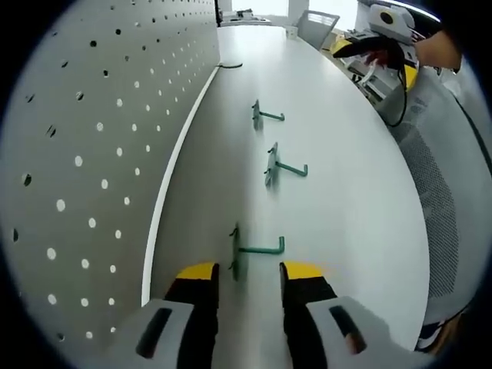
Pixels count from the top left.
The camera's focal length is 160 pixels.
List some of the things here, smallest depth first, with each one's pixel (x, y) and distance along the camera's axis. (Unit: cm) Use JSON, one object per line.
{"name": "green metal hook", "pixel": [280, 249], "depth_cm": 12.7}
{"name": "green metal hook", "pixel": [257, 114], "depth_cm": 19.8}

